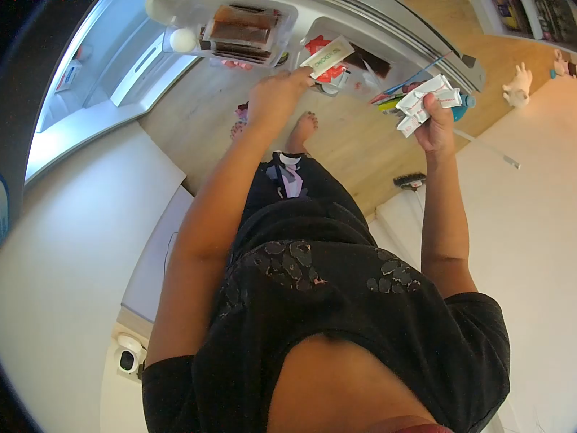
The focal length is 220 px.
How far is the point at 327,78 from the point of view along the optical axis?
0.343 meters

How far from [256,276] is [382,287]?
11.1 cm

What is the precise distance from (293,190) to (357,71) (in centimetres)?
37.4

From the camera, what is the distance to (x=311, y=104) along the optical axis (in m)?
1.002

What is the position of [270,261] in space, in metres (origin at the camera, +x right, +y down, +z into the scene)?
(-0.015, 0.038, 0.184)

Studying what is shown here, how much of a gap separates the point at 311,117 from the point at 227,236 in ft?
3.093

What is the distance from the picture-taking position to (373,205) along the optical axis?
1394 millimetres

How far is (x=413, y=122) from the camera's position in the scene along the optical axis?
265 mm

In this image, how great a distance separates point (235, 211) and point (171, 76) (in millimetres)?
934

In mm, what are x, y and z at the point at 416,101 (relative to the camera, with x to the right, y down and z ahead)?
(162, -152, 225)

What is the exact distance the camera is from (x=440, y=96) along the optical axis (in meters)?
0.214

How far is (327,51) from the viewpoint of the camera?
302 mm

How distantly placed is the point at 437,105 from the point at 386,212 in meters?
1.247

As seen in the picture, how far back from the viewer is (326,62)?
0.315 metres

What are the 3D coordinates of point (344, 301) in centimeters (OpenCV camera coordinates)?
(4.5, 6.9, 16.7)

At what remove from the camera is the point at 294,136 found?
3.467 ft

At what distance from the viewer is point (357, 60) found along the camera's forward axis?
12.54 inches
